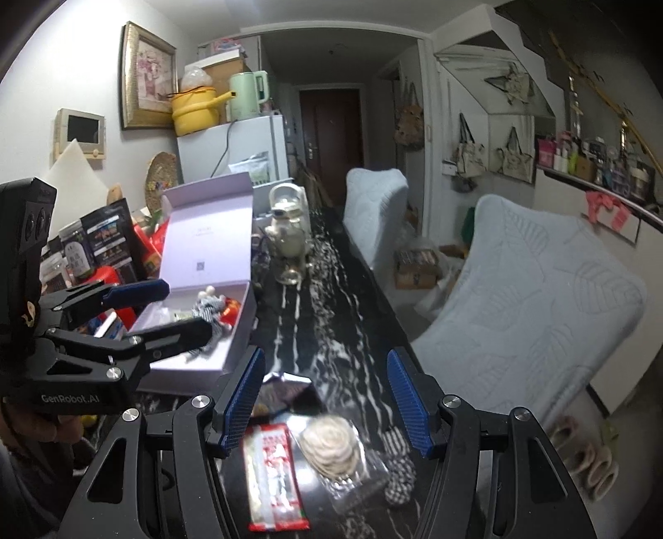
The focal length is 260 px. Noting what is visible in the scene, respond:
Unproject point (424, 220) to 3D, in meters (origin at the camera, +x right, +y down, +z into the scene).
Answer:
(0.831, -0.531, 2.021)

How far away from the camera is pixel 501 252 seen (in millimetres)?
448

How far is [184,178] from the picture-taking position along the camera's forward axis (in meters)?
1.007

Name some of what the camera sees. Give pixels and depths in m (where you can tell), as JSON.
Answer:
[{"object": "open lilac box", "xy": [207, 249], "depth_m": 0.498}, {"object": "fridge", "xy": [249, 145], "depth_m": 0.985}, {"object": "striped soft toy", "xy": [207, 309], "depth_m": 0.408}, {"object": "red-and-white packet", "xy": [274, 477], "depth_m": 0.209}, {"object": "glass jug", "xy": [288, 232]}, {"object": "dark purple packet", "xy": [282, 392], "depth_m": 0.291}]

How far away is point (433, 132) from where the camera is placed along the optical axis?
1581 millimetres

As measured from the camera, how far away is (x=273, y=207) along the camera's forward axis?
0.598 m

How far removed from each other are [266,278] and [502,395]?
0.580 metres

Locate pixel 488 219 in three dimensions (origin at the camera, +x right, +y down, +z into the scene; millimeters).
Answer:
(361, -140, 473)

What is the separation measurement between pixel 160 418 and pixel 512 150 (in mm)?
2682

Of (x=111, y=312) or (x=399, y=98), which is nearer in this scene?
(x=111, y=312)

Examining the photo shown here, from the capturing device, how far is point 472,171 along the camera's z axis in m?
1.685

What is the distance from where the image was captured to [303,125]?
10.990 feet

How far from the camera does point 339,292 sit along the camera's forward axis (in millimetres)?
534

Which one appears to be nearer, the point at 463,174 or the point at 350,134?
the point at 463,174

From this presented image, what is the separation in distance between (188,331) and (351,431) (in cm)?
21.2

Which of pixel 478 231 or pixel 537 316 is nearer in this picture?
pixel 537 316

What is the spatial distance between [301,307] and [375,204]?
0.440 metres

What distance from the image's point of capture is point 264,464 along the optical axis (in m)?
0.224
